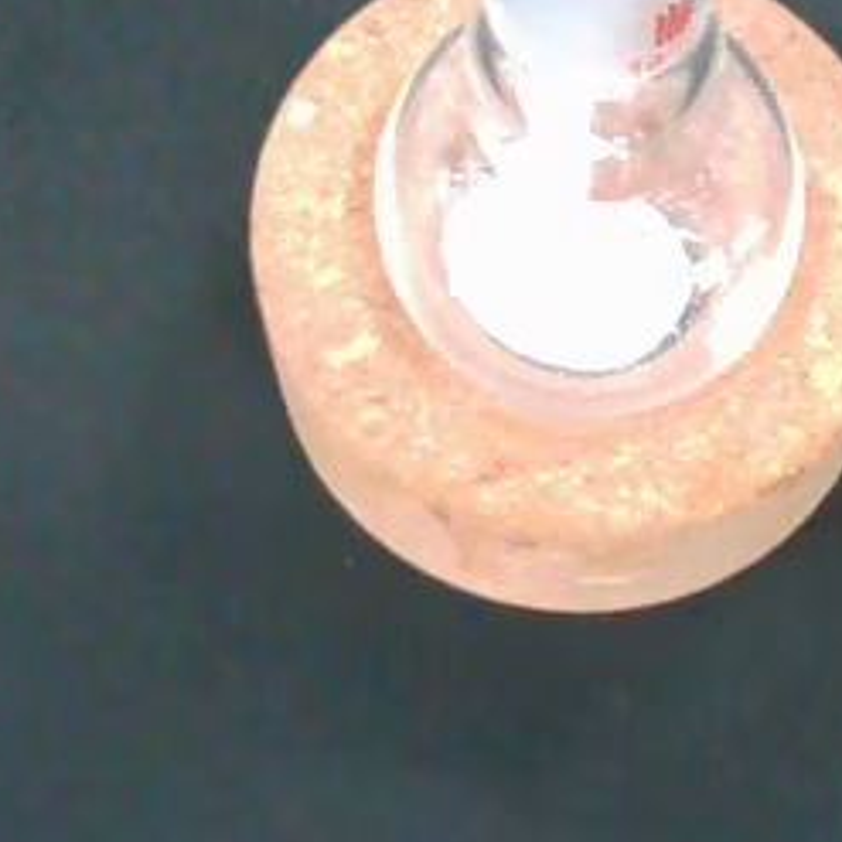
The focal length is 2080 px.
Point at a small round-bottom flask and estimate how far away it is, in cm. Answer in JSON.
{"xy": [588, 178], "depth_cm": 22.5}
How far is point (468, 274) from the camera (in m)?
0.232
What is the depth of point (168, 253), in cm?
26.8
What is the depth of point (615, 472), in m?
0.233
